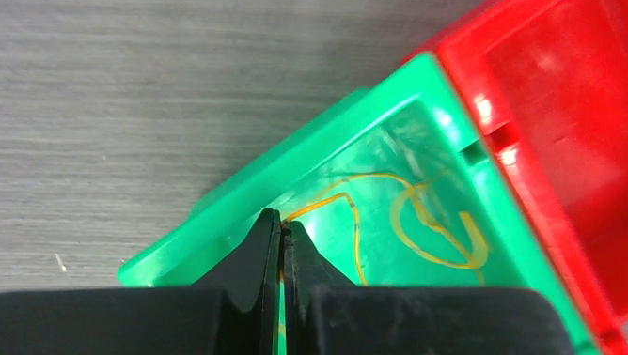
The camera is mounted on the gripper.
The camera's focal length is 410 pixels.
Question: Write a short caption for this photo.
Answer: A dark gripper reaches into a green bin containing thin yellow strands, beside a red bin.

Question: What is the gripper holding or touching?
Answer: It appears to be pinching a thin yellow-orange strand between its fingertips.

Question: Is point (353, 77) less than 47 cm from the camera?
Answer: yes

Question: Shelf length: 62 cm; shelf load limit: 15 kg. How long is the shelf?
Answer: 62 cm

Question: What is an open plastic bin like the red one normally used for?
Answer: It is normally used for storing or sorting small items.

